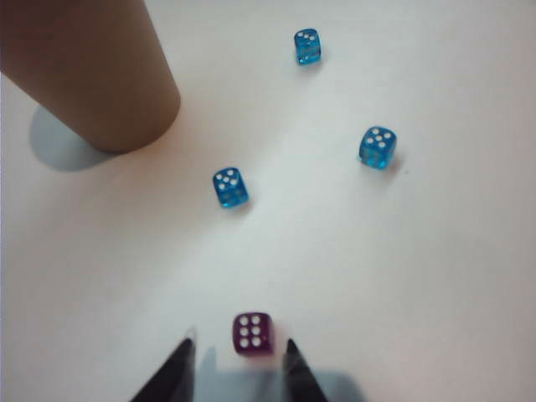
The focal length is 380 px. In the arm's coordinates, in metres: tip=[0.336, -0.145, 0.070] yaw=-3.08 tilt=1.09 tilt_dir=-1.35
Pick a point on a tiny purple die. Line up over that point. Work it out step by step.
Tiny purple die: pixel (252, 334)
Spot straight below the gripper: (276, 375)
Error right in the picture ≈ -0.004 m
Error up in the picture ≈ 0.010 m
Picture right, in the arm's axes = (cos(yaw), sin(yaw)) = (cos(-3.08), sin(-3.08)) = (-0.998, -0.062)
Picture up, in the arm's axes = (-sin(yaw), cos(yaw)) = (0.062, -0.998)
Move = error right × picture right + error up × picture up = -0.004 × (-0.998, -0.062) + 0.010 × (0.062, -0.998) = (0.005, -0.010) m
Target = tip + move = (0.336, -0.145) + (0.005, -0.010) = (0.341, -0.155) m
Length of the move = √(0.005² + (-0.010)²) = 0.011 m
Lined up to begin with (within 0.02 m)? 0.011 < 0.02, so yes
